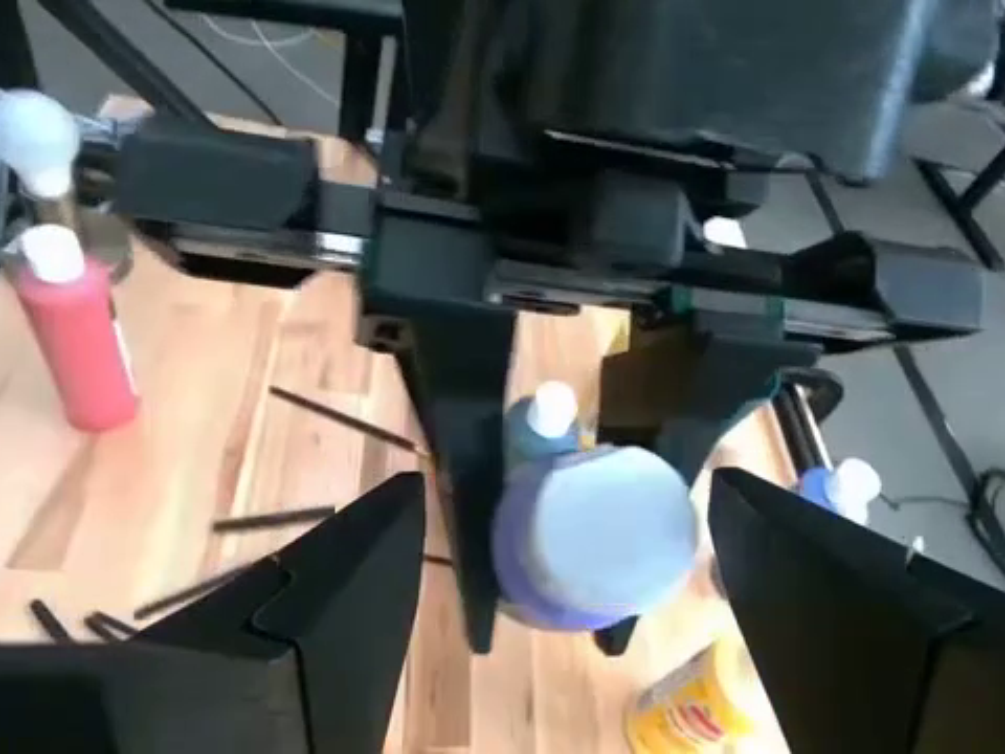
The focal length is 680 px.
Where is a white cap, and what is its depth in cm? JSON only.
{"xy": [49, 241], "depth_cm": 39.3}
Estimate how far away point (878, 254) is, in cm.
14.7
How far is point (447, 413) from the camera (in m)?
0.138
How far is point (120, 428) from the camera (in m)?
0.506
